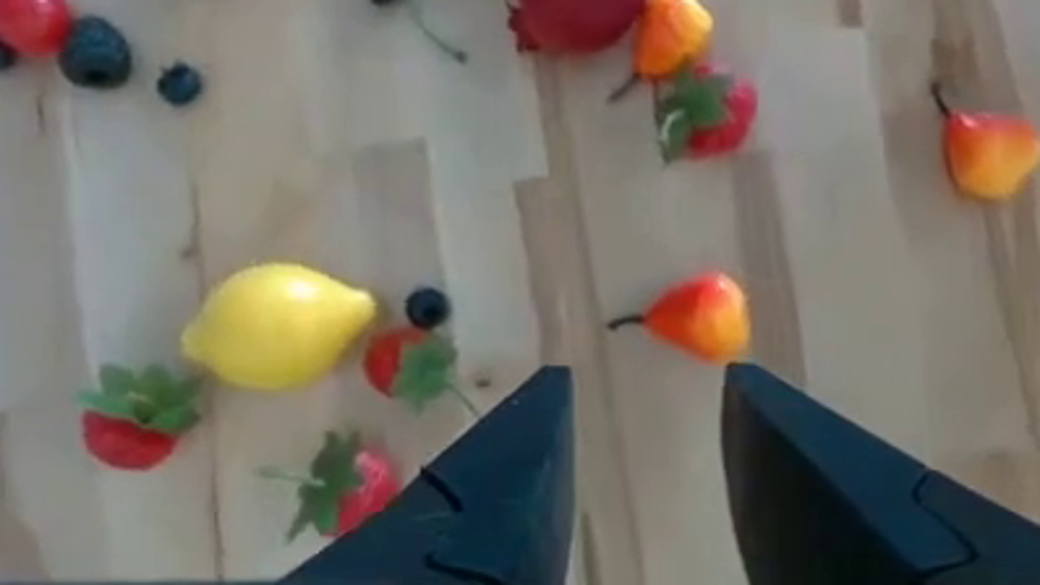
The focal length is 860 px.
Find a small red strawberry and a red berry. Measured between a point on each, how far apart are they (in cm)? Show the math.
Small red strawberry: at (139, 416), depth ≈ 28.3 cm
Red berry: at (30, 14), depth ≈ 30.0 cm
Gap in the image plane ≈ 14.7 cm
Depth gap = 30.0 - 28.3 = 1.7 cm
Total distance = √(gap in the image plane² + depth gap²) = √(14.7² + 1.7²) = 14.8 cm
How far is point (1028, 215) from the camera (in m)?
0.335
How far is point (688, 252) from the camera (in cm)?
32.6
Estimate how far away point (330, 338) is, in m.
0.292
